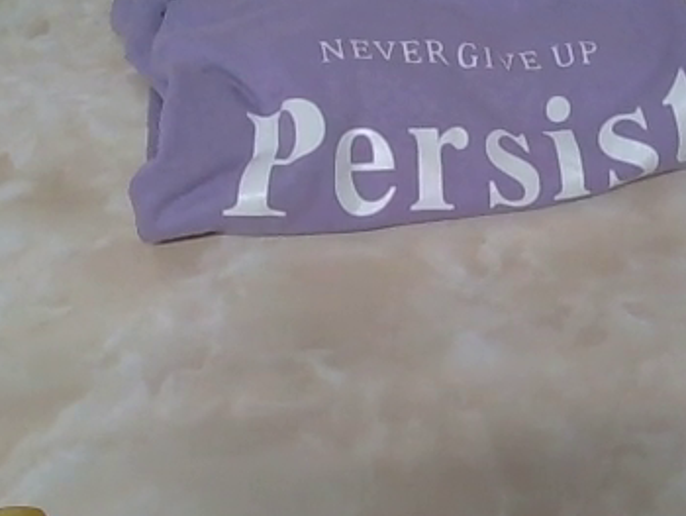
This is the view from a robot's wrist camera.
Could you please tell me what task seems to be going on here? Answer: It looks like a garment is being handled or folded on a flat surface.
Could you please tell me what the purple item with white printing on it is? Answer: It appears to be a piece of clothing, likely a T-shirt.
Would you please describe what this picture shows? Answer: A piece of purple fabric, apparently a garment, with white lettering reading "NEVER GIVE UP" and "Persist" lies on a beige, marble-patterned surface, with a small yellowish object at the bottom-left corner.
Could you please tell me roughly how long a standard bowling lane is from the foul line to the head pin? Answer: About 18 metres (60 feet).
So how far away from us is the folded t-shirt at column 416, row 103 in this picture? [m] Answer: 0.295m
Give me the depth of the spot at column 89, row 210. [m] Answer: 0.318m
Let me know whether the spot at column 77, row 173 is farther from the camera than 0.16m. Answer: yes
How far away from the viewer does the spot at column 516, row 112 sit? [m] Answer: 0.304m
